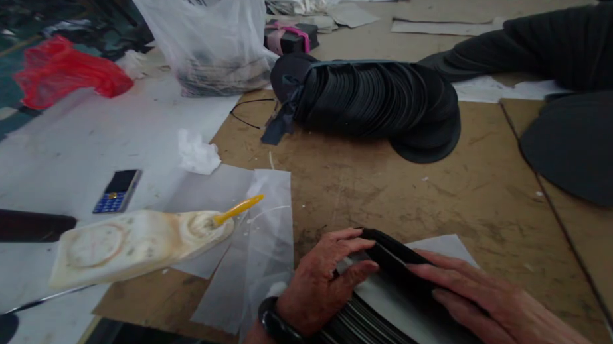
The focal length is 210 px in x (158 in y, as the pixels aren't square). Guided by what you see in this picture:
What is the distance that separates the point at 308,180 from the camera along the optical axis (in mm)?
444

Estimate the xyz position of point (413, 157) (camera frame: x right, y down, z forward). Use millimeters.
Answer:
(236, -43, 436)

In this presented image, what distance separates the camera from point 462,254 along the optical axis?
0.340 metres

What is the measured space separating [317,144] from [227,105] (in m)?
0.323

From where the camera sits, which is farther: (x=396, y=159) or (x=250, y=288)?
(x=396, y=159)

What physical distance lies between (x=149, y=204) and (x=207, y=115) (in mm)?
328

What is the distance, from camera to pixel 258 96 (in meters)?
0.604

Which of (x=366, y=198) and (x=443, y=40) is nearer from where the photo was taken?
(x=366, y=198)

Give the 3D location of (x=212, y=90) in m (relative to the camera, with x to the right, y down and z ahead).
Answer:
(-0.266, -0.308, 0.594)

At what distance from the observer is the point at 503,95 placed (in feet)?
1.632

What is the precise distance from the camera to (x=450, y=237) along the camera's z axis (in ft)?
1.159

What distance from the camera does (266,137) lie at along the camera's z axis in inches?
20.21

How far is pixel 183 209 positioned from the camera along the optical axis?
17.85 inches

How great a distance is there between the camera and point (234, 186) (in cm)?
46.2

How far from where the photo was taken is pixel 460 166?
41.9 centimetres

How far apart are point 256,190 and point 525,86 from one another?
30.97 inches

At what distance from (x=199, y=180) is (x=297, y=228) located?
265mm

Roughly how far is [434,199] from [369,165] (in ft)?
0.501

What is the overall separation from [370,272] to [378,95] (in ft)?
1.235

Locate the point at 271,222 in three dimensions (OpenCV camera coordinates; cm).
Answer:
(-6.5, 12.5, 40.8)

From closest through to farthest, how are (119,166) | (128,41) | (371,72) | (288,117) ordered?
(371,72) < (288,117) < (119,166) < (128,41)

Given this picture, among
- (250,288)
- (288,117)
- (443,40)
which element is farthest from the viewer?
(443,40)

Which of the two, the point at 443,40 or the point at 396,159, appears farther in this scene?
the point at 443,40
